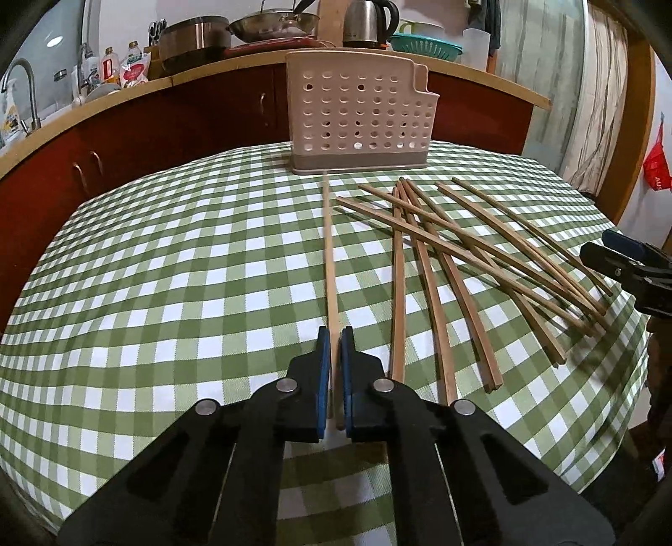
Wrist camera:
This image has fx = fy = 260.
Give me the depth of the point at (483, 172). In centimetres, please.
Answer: Measured from the camera, the point at (483, 172) is 33.5 centimetres away.
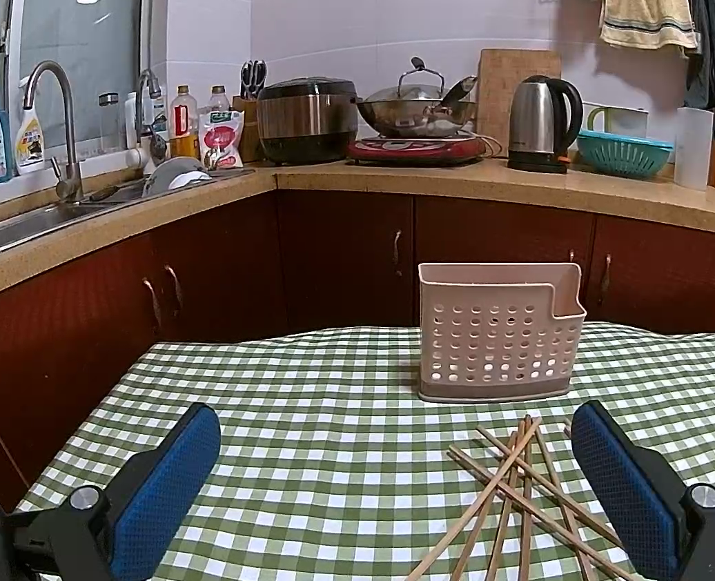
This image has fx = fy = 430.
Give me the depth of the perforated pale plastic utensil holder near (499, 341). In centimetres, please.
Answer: Measured from the camera, the perforated pale plastic utensil holder near (499, 341) is 42.7 centimetres away.
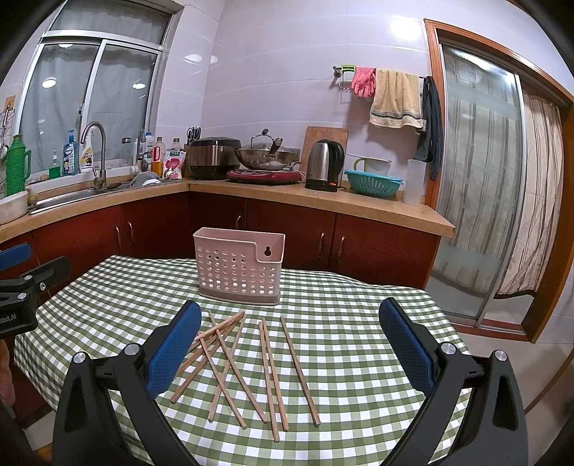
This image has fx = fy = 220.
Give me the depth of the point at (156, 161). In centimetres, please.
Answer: Measured from the camera, the point at (156, 161) is 110.9 centimetres away.
